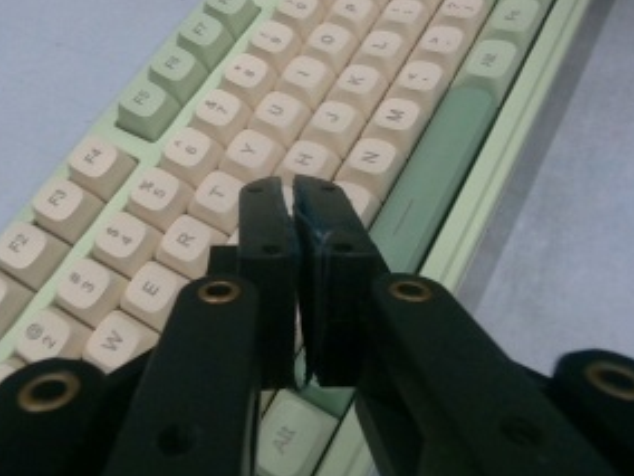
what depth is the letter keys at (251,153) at 16.2 cm.
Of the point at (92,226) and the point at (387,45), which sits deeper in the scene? The point at (387,45).
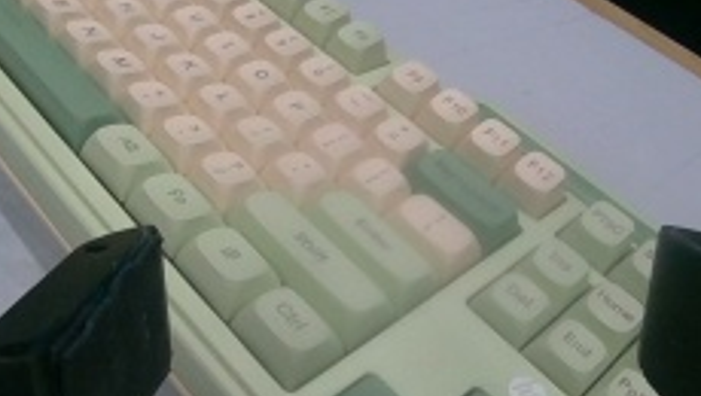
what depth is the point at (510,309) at 17.4 cm.
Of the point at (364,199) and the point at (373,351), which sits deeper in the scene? The point at (364,199).
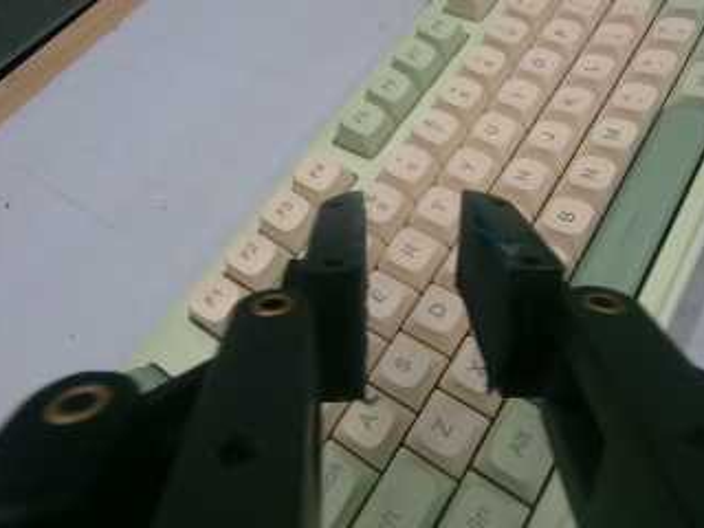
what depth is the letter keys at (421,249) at 15.4 cm.
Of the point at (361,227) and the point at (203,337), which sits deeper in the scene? The point at (203,337).
